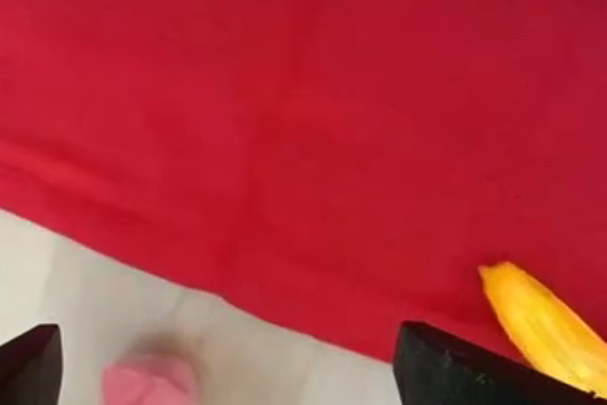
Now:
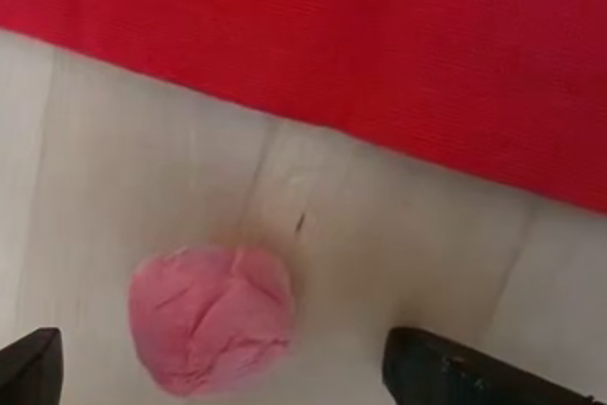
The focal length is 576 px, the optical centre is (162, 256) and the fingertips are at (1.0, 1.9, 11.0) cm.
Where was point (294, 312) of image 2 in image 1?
[195, 396]
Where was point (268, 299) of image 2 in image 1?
[179, 389]
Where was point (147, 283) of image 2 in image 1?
[112, 375]
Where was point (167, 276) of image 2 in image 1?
[123, 371]
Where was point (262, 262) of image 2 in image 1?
[178, 367]
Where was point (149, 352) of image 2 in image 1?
out of view
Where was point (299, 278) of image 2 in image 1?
[198, 377]
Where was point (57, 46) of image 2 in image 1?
[61, 236]
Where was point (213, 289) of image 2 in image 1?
[150, 380]
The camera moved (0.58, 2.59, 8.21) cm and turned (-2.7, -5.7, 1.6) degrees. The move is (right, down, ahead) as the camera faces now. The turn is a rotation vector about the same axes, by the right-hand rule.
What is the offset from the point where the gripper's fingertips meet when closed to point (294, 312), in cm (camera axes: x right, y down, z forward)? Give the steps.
In image 1: (195, 396)
Lens distortion: small
Corrected for the turn = (195, 396) rotated by (2.7, 5.7, -1.6) degrees = (256, 367)
Disparity in y = 367 - 312 = 55 px
Pixels from centre = 367 - 256 = 111 px
Depth = (focal length * move down - pixels from centre * move ahead) / disparity = (576 * 2.59 - 111 * 8.21) / 55 = (1491.84 - 911.31) / 55 = 580.53 / 55 = 10.6 cm
Right of the camera = (x - centre x) * depth / focal length = (294 - 162) * 10.6 / 576 = 2.4 cm
Down from the camera = (y - centre y) * depth / focal length = (312 - 256) * 10.6 / 576 = 1.0 cm
Offset = (right, down, depth) - fingertips = (2.4, 1.0, 10.6) - (1.0, 1.9, 11.0) = (1.4, -0.9, -0.4) cm
Would the fingertips close on that exact spot? yes
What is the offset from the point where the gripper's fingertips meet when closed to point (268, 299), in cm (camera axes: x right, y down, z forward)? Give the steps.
In image 1: (179, 389)
Lens distortion: small
Corrected for the turn = (179, 389) rotated by (2.7, 5.7, -1.6) degrees = (240, 360)
Disparity in y = 360 - 299 = 61 px
Pixels from centre = 360 - 256 = 104 px
Depth = (focal length * move down - pixels from centre * move ahead) / disparity = (576 * 2.59 - 104 * 8.21) / 61 = (1491.84 - 853.84) / 61 = 638 / 61 = 10.5 cm
Right of the camera = (x - centre x) * depth / focal length = (268 - 162) * 10.5 / 576 = 1.9 cm
Down from the camera = (y - centre y) * depth / focal length = (299 - 256) * 10.5 / 576 = 0.8 cm
Offset = (right, down, depth) - fingertips = (1.9, 0.8, 10.5) - (1.0, 1.9, 11.0) = (0.9, -1.1, -0.5) cm
Would the fingertips close on that exact spot? maybe
